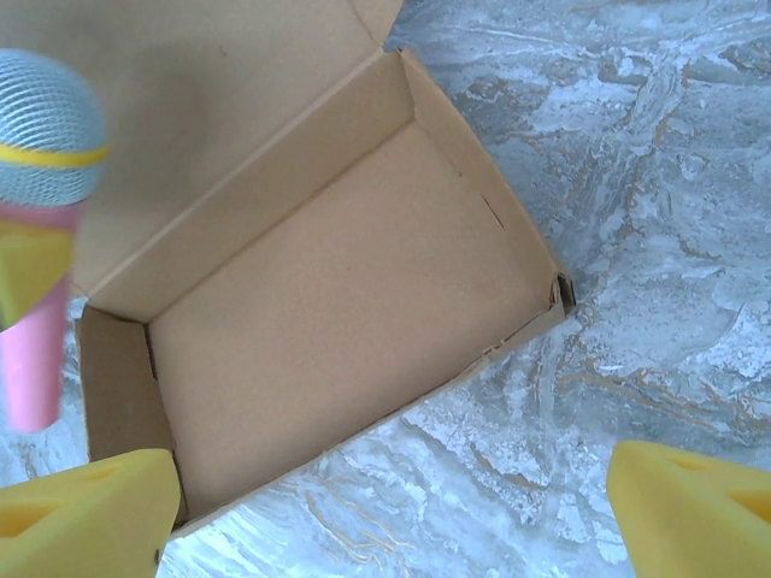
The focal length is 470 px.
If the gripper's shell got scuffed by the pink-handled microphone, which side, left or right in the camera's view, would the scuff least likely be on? Right
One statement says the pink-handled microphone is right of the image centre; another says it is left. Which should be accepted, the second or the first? The second
